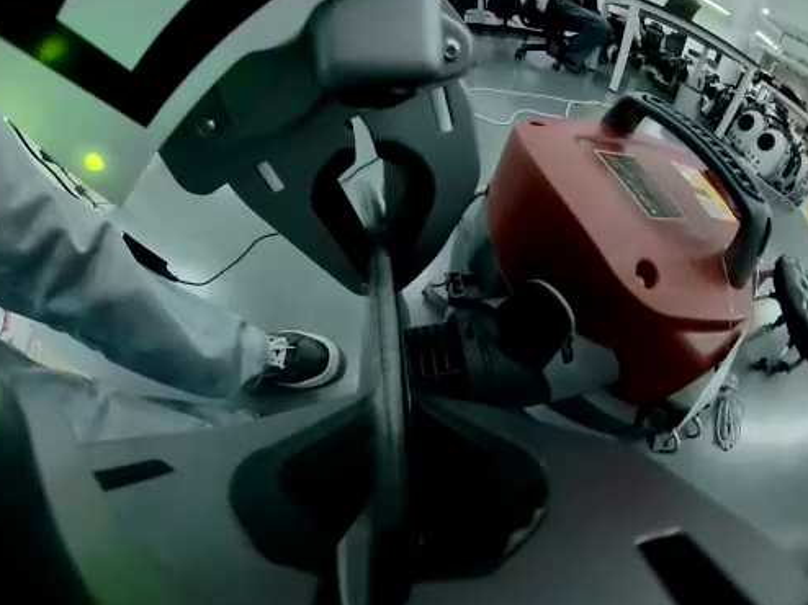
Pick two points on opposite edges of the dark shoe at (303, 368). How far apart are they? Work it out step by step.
Real size ≈ 10.2 cm
Edges: (301, 388), (308, 334)
Size in the image = √((308 - 301)² + (388 - 334)²) = 54 px
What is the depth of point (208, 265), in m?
0.637
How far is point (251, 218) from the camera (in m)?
0.694
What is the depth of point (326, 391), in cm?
43.8
